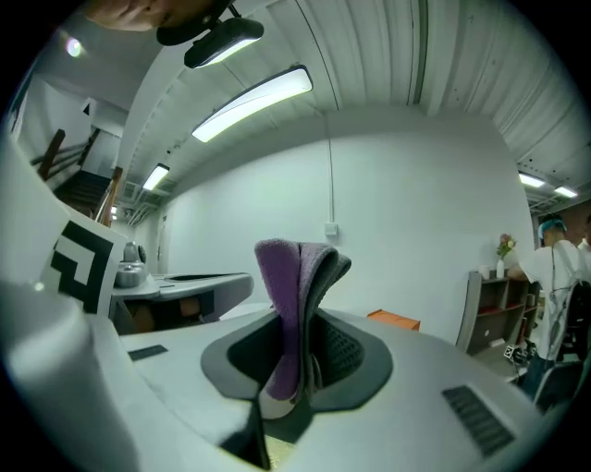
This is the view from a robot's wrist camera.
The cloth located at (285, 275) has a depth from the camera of ten centimetres.
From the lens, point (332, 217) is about one hundred one centimetres away.
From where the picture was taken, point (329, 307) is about ninety-three centimetres away.
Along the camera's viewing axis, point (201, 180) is one hundred ninety-five centimetres out.
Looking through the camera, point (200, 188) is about one hundred ninety-two centimetres away.
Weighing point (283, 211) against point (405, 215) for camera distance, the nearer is point (405, 215).
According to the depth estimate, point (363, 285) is eighty-five centimetres from the camera.
